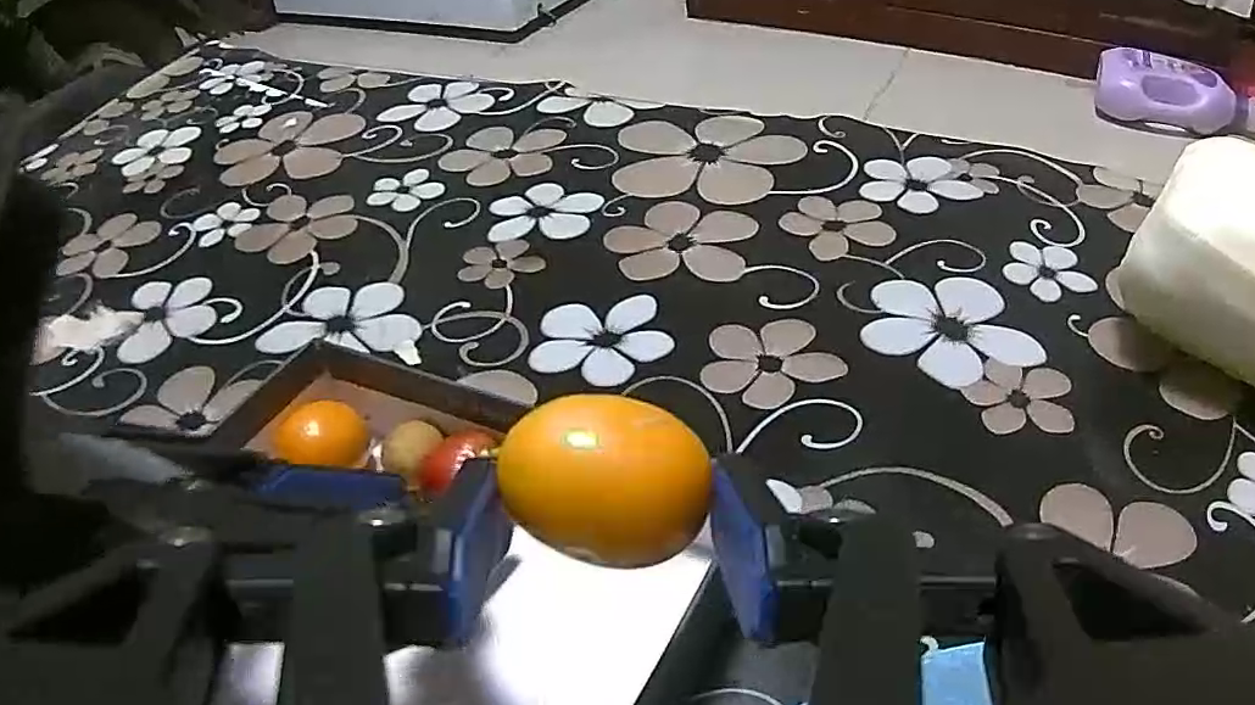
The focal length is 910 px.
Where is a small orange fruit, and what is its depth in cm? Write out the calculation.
Position in the image: (608, 479)
Endpoints: (592, 561), (613, 396)
Size in the image = √((613 - 592)² + (561 - 396)²) = 166 px
True size ≈ 2.6 cm
Distance from the camera = focal length × true size / size in the image = 910 × 2.6 / 166 = 14.3 cm
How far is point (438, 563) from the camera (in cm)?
9.4
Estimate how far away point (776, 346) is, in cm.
35.3
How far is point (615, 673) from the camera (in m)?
0.24
